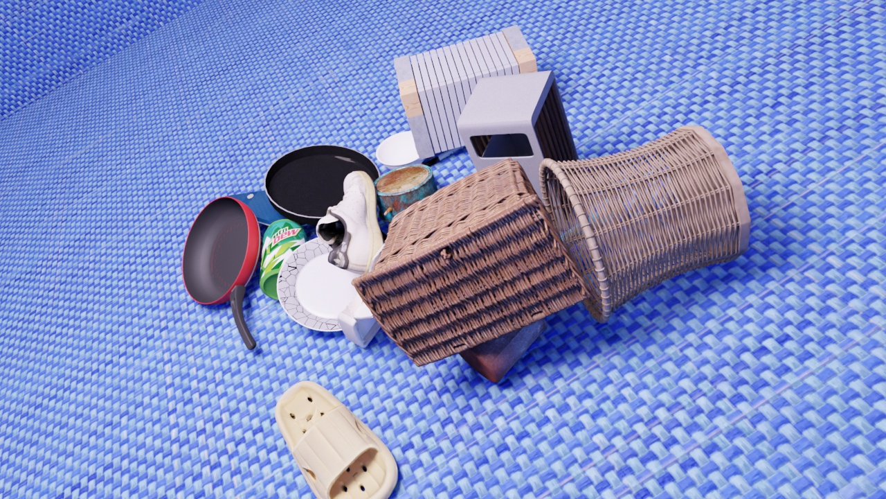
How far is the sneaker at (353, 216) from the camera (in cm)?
108.0
